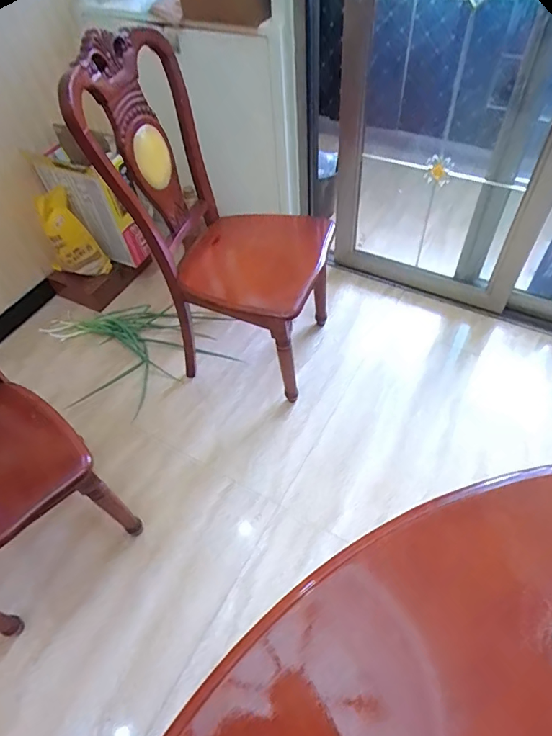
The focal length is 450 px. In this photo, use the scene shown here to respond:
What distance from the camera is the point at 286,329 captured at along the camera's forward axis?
1216 millimetres

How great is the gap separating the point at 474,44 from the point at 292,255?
1.38 metres

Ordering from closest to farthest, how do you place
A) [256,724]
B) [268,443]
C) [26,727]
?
[256,724], [26,727], [268,443]

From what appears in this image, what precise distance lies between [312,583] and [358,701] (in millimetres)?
108

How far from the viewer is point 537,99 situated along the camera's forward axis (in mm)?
1224

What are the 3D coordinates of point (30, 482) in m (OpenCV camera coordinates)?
(-0.609, 0.285, 1.121)

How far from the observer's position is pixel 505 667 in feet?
1.42

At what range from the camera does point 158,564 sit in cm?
126.0

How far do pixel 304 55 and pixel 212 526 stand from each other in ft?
4.87

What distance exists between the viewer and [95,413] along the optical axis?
1.52 metres

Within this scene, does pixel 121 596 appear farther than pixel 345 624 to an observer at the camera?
Yes

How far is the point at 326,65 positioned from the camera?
224.2 cm

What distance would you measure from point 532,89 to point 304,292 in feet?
2.66

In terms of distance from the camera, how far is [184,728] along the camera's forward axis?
1.368ft

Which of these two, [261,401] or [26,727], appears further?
[261,401]

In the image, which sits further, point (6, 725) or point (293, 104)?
point (293, 104)

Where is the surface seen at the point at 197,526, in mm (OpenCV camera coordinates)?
(-227, 461, 1311)

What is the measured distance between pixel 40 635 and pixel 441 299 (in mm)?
1718

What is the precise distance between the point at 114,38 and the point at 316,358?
109.3 centimetres

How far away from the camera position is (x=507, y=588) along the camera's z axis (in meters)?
0.46

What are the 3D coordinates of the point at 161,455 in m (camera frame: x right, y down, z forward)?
(-0.372, 0.285, 1.474)

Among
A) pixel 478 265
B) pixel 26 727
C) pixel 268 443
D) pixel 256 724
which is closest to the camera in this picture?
pixel 256 724

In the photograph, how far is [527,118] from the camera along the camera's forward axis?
49.69 inches
